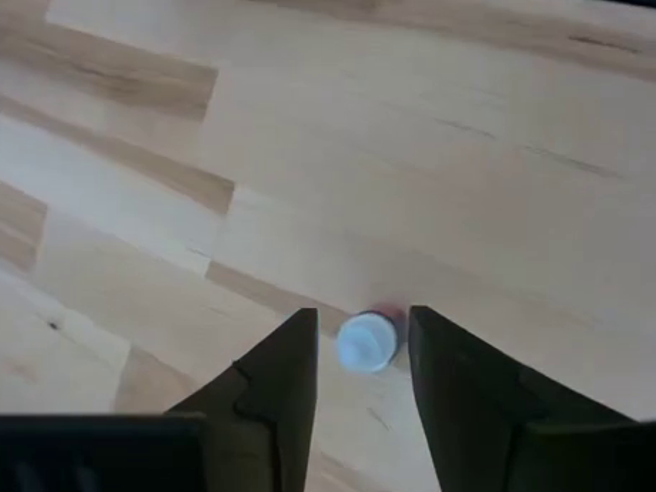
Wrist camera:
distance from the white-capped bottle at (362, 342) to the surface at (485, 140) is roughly 8.8 cm
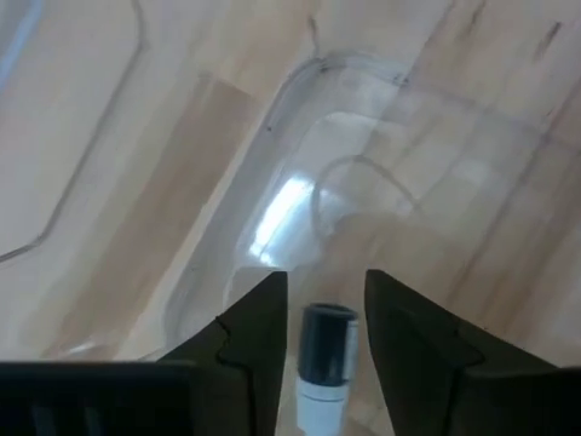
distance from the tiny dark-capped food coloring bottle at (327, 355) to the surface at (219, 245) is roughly 6.1 cm
